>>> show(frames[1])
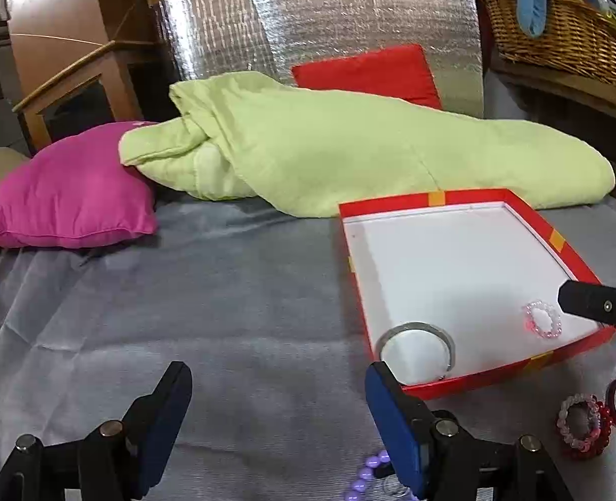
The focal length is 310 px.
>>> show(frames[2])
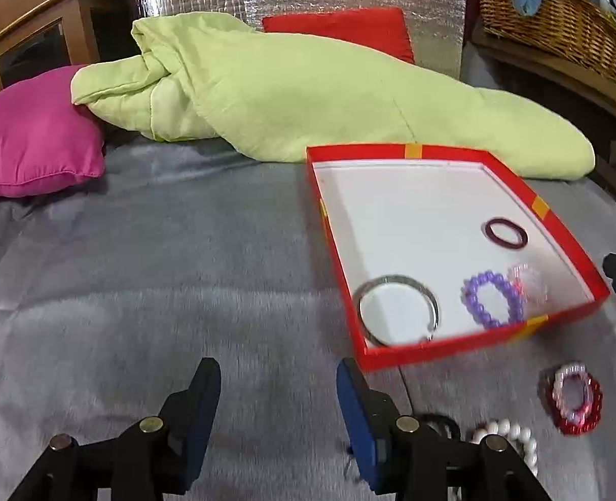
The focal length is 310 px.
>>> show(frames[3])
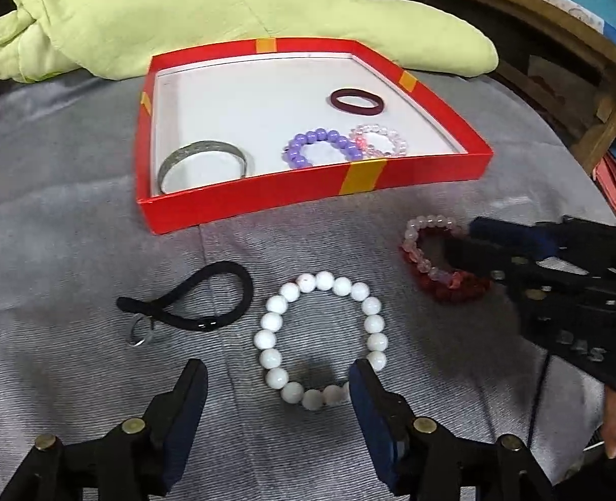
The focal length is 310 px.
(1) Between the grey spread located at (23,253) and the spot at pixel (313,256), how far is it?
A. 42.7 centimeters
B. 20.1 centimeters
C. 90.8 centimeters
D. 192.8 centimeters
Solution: B
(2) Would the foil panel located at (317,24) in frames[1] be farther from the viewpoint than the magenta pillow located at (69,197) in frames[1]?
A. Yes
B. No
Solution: A
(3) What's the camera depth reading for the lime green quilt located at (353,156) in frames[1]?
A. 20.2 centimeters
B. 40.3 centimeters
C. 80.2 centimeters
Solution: B
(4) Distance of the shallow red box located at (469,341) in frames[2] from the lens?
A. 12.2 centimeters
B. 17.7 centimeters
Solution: B
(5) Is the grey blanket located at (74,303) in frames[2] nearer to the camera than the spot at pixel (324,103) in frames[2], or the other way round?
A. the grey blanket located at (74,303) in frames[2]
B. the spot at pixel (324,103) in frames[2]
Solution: A
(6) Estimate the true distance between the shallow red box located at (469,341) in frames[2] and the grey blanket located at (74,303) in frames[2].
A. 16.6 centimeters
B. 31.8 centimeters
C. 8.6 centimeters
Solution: B
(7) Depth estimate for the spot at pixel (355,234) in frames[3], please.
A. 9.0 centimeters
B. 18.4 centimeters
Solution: B
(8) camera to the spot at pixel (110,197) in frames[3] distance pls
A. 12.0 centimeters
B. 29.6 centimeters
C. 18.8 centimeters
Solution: C
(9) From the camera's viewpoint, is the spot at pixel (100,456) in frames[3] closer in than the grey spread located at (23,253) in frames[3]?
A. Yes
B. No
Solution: A
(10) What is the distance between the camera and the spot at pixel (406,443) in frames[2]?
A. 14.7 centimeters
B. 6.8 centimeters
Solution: B
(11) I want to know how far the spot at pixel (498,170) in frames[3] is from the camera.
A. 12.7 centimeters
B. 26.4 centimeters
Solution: B
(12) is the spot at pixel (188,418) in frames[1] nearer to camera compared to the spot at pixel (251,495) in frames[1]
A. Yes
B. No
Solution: B
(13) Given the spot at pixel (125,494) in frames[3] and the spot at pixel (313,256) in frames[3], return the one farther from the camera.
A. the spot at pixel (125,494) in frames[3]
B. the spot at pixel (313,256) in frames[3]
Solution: B
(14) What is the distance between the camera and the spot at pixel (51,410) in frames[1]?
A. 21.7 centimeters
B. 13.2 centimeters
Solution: A
